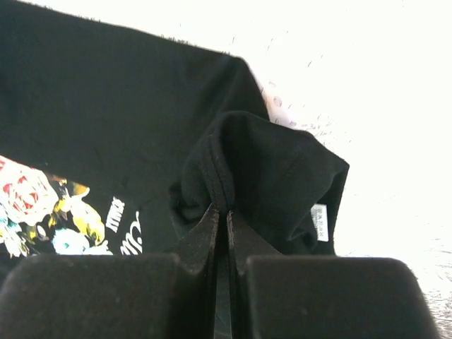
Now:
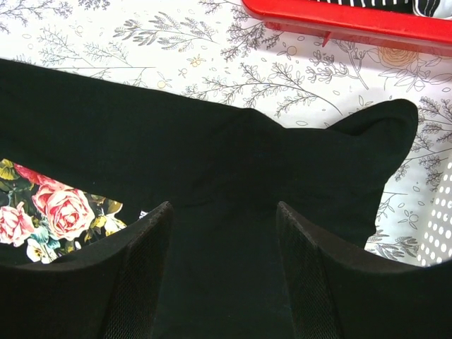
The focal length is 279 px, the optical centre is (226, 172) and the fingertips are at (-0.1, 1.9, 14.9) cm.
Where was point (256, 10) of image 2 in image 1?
out of view
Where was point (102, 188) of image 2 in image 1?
[59, 169]
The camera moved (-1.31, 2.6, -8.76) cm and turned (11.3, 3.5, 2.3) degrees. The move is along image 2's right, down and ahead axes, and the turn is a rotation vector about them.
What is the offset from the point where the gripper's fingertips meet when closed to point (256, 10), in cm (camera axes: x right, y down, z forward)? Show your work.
Match in image 1: out of view, so can't triangulate
Depth by eye ~ 19.3 cm
Right of the camera ~ 2.1 cm
Down from the camera ~ -11.4 cm
Offset = (right, down, depth) - fingertips = (2.1, -11.4, 19.3) - (-0.1, 1.9, 14.9) = (2.2, -13.3, 4.4) cm
Would the fingertips close on that exact spot? no
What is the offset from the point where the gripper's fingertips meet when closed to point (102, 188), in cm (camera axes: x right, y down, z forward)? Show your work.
Match in image 1: (59, 169)
Lens distortion: small
Without the rotation = (59, 169) rotated by (-11.3, -3.5, -2.3) degrees = (32, 233)
Disparity in x = 32 - 102 = -70 px
Pixels from centre = 32 - 226 = -194 px
Depth = (focal length * move right - pixels from centre * move ahead) / disparity = (279 * (-1.31) - (-194) * (-8.76)) / (-70) = (-365.49 - 1699.44) / (-70) = -2064.93 / (-70) = 29.5 cm
Right of the camera = (x - centre x) * depth / focal length = (102 - 226) * 29.5 / 279 = -13.1 cm
Down from the camera = (y - centre y) * depth / focal length = (188 - 172) * 29.5 / 279 = 1.7 cm
Offset = (right, down, depth) - fingertips = (-13.1, 1.7, 29.5) - (-0.1, 1.9, 14.9) = (-13.0, -0.2, 14.6) cm
Would the fingertips close on that exact spot? no
